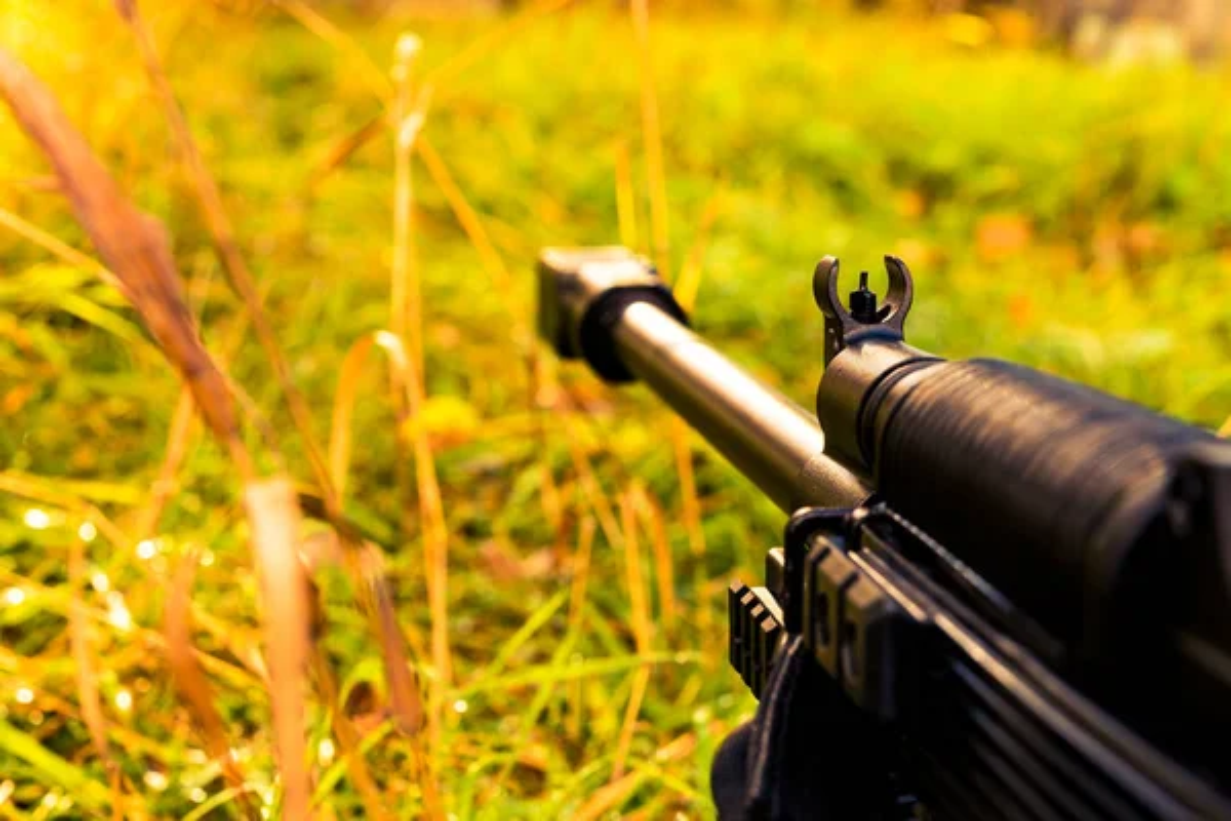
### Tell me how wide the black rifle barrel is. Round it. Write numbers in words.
two centimetres

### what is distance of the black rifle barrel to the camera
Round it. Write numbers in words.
forty-six centimetres

